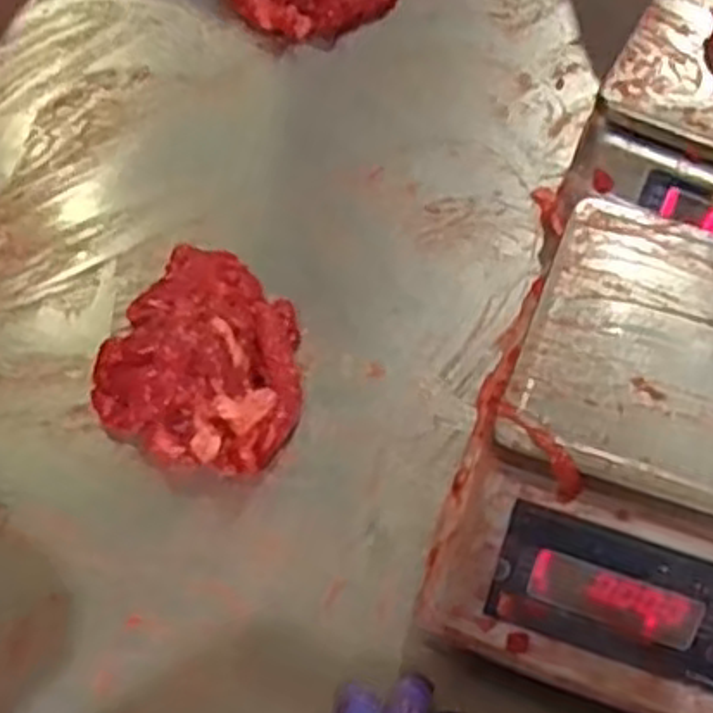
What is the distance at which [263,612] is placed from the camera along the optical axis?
0.579 meters

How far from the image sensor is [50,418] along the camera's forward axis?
2.153 ft

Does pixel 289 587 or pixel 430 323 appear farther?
pixel 430 323

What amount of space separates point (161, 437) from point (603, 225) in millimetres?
294

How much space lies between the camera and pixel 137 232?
750 millimetres

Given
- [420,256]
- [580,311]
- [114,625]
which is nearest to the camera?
[580,311]

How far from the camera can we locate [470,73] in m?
0.820

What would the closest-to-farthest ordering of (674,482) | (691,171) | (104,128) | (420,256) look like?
1. (674,482)
2. (691,171)
3. (420,256)
4. (104,128)

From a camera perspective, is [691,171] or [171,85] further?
[171,85]

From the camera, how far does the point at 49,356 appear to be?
68.3 centimetres

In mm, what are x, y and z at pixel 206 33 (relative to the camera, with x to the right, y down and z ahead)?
(-124, -270, 860)

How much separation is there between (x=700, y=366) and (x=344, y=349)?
264mm

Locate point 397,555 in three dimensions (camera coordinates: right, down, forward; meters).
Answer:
(0.025, 0.120, 0.595)

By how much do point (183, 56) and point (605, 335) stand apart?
50.0cm

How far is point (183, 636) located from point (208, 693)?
0.115ft

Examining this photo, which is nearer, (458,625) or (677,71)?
(458,625)

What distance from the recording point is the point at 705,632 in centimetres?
48.0

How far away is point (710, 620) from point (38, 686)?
1.184 feet

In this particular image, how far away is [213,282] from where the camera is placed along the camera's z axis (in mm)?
674

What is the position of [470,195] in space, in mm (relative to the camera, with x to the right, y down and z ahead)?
(87, -121, 750)

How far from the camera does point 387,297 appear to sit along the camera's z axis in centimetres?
70.3

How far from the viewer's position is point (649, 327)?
1.644 feet

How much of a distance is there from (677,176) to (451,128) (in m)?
0.201
